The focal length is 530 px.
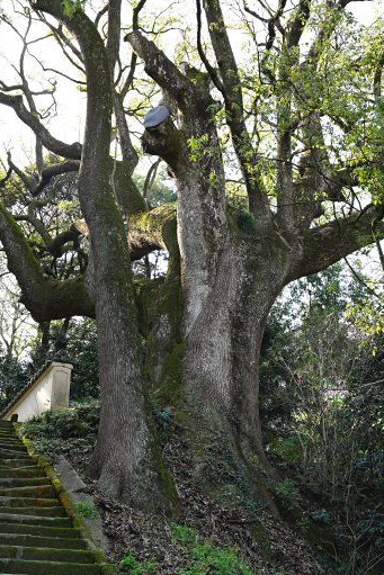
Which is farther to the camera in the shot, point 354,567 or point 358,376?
point 358,376

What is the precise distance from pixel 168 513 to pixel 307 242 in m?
5.24

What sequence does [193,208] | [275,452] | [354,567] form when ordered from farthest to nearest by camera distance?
[275,452]
[193,208]
[354,567]

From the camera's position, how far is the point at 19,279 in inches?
355

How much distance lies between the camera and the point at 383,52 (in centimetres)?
706

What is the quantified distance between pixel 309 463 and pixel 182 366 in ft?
10.7

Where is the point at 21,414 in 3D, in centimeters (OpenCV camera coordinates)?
(-375, 279, 1207)

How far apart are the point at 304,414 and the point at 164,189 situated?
12521 millimetres

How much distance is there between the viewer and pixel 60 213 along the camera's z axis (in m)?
18.8

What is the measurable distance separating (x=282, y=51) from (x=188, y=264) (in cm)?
355

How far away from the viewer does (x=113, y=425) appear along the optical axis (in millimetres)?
5991

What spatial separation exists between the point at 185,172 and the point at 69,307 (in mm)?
2889

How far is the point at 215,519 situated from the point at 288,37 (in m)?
7.39

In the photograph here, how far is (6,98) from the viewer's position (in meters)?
11.0

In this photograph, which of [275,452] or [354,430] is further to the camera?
[275,452]

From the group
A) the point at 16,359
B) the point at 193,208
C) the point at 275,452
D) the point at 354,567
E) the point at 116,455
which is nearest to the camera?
the point at 116,455

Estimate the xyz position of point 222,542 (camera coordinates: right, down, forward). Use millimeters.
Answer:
(316, 2601, 5604)

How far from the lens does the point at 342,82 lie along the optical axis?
637 centimetres

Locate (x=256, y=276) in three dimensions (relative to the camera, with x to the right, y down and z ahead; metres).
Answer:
(1.01, -0.18, 8.33)

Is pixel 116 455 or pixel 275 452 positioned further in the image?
pixel 275 452

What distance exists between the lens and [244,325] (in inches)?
315

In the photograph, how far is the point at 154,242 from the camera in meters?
9.75

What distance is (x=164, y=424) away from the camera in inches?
266
